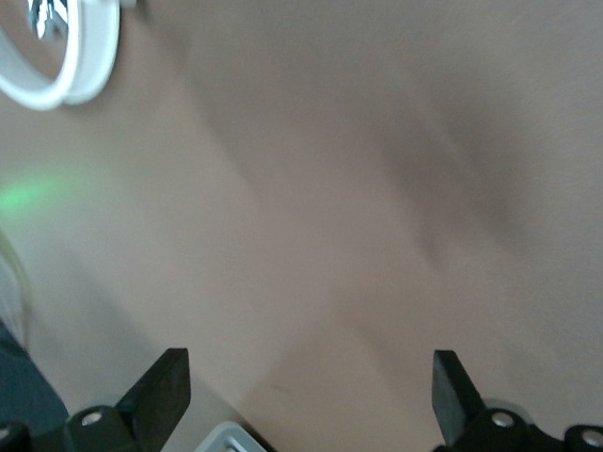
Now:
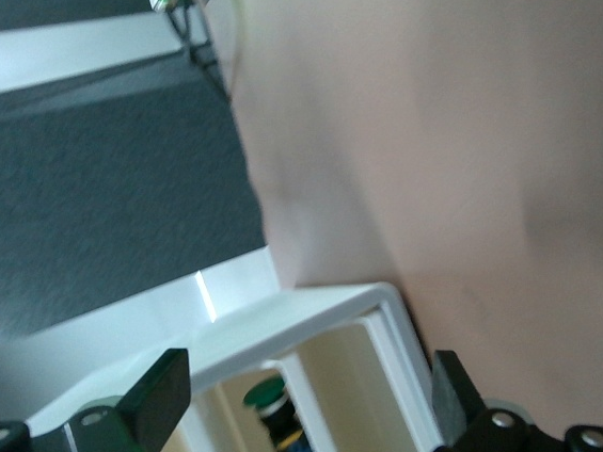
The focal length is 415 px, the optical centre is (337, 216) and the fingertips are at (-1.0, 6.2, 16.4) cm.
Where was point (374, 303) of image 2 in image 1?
[221, 443]
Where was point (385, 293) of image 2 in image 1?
[229, 431]
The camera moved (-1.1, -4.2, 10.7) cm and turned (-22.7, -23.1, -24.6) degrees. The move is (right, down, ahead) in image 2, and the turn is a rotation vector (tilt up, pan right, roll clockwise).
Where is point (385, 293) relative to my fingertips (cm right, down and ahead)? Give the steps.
In image 1: (229, 431)
Lens distortion: small
With the camera's turn undone = (229, 431) rotated by (22.7, 23.1, 24.6) degrees = (362, 227)
Parallax in y = 227 − 293 = -66 px
Pixels from centre = 227 − 216 = 11 px
Depth = (focal length × move down − pixels from centre × move ahead) / parallax = (415 × (-4.2) − 11 × 10.7) / (-66) = (-1743 − 117.7) / (-66) = -1860.7 / (-66) = 28.2 cm
Right of the camera = (x − centre x) × depth / focal length = (385 − 337) × 28.2 / 415 = 3.3 cm
Down from the camera = (y − centre y) × depth / focal length = (293 − 216) × 28.2 / 415 = 5.2 cm
Offset = (right, down, depth) − fingertips = (3.3, 5.2, 28.2) − (-1.0, 6.2, 16.4) = (4.3, -1.0, 11.8) cm
Between the fingers? no
